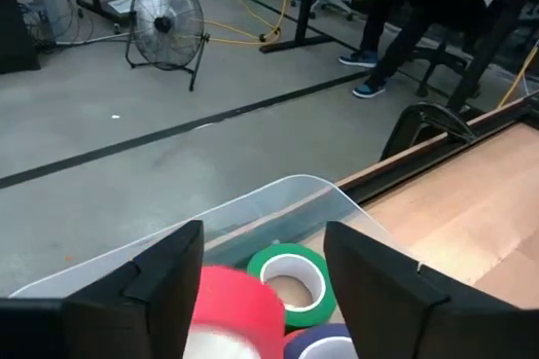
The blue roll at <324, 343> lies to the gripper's right.
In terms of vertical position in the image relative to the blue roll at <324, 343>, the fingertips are further up.
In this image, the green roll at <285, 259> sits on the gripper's right.
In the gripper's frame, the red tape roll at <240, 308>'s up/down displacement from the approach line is 6 cm down.
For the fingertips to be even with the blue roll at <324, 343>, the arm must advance 4 cm.
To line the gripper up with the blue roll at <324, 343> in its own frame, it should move 4 cm right and 9 cm down.
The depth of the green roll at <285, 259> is 23 cm.
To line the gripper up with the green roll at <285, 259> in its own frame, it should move 3 cm right and 8 cm down.
